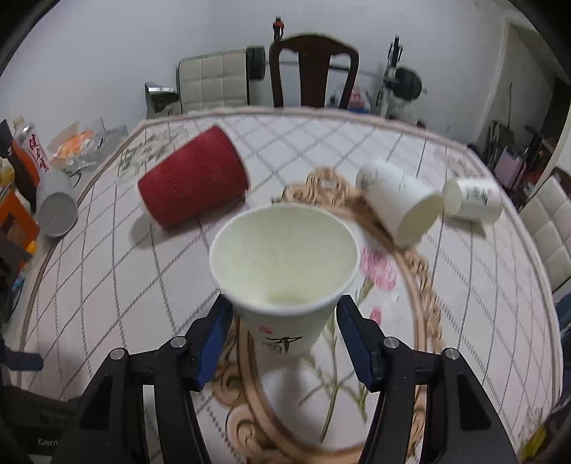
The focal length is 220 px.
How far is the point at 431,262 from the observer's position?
198mm

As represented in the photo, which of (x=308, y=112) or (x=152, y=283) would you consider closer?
(x=152, y=283)

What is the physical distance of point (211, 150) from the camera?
0.18 meters

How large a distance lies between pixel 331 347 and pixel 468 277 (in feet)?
0.61

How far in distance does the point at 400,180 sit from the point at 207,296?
0.682 feet

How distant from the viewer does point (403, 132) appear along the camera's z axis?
395mm

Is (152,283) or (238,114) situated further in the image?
(238,114)

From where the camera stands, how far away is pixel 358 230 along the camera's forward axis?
8.72 inches

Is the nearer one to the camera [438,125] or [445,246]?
[445,246]

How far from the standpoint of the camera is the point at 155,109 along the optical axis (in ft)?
2.21

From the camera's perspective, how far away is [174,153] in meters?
0.18

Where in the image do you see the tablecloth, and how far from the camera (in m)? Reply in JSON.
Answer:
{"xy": [461, 315], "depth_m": 0.161}

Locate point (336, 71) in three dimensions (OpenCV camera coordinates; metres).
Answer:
(0.475, -1.535, 1.492)

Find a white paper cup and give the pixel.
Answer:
[285,274]

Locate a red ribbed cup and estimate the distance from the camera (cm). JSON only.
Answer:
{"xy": [195, 182], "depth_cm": 18.3}

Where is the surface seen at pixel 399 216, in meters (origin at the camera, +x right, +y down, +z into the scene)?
(0.108, -0.025, 0.185)

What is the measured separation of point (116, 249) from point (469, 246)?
435mm

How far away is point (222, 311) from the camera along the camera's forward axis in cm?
9.6

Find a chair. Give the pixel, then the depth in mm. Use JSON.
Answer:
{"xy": [314, 68], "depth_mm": 766}

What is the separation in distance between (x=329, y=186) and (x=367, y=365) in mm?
227

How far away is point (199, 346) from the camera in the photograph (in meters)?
0.07
